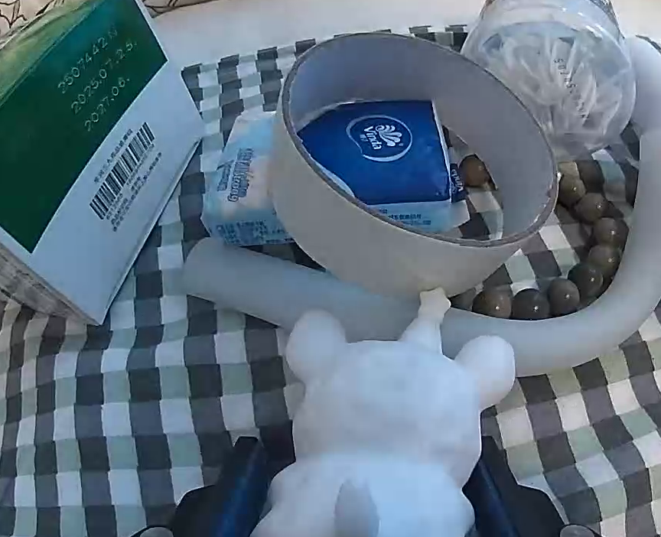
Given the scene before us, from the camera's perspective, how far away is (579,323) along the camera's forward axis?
0.382 feet

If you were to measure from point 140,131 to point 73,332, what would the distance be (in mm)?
69

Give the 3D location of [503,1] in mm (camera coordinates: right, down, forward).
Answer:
(56, -94, 135)

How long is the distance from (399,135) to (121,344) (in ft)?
0.35

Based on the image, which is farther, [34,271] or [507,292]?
[507,292]

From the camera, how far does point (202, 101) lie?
0.19 m

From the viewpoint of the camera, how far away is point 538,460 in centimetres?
10.6

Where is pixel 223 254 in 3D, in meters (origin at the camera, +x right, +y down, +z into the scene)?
(-0.033, -0.005, 0.141)

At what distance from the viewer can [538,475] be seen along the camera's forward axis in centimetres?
10.4

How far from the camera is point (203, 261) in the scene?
141 mm

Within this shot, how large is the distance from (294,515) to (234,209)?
85mm

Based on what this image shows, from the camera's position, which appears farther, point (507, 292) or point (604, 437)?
point (507, 292)

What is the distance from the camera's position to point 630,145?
162 millimetres

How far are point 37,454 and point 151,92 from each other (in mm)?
120

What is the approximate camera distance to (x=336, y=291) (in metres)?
0.13

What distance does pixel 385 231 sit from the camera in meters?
0.10

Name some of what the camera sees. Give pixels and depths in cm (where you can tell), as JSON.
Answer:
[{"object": "tape ring", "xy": [421, 187]}, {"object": "checked cloth", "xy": [0, 417], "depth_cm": 12.5}, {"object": "white figurine", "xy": [382, 455], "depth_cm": 8.2}]

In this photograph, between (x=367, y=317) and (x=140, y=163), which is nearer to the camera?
(x=367, y=317)
